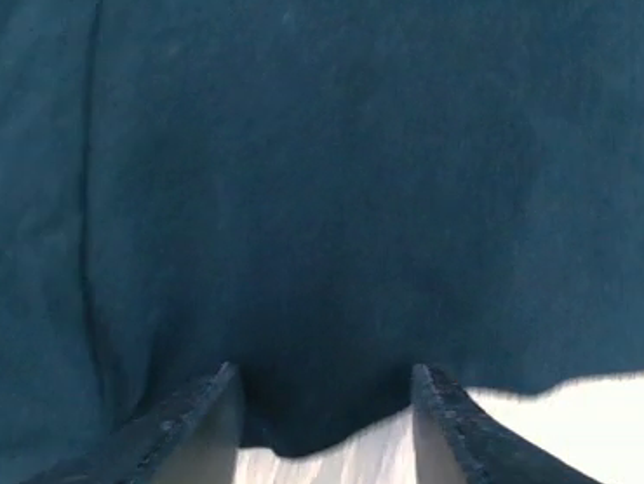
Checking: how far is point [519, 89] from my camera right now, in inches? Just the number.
4.9
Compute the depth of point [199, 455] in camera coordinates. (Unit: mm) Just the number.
111
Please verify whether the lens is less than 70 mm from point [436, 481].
no
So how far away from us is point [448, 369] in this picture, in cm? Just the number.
14.8
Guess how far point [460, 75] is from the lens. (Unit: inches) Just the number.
4.9
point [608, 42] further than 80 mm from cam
yes
